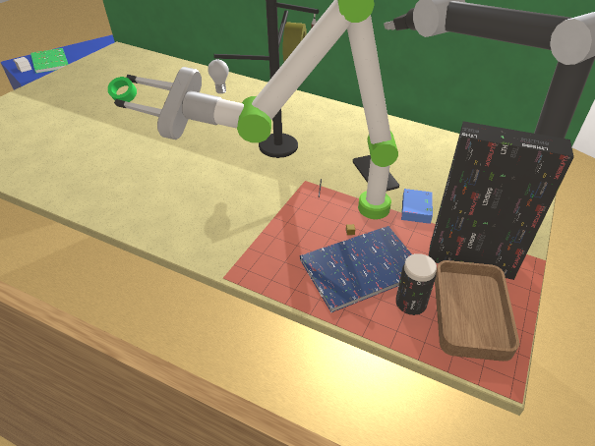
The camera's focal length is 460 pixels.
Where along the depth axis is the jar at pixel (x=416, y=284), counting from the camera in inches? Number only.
32.8
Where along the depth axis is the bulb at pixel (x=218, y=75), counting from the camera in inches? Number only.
43.5
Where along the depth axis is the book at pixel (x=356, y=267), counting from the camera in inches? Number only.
38.5
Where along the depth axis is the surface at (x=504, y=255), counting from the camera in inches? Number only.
36.4
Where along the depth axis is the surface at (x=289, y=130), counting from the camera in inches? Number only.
55.0
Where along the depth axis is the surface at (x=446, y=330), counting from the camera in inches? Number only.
34.4
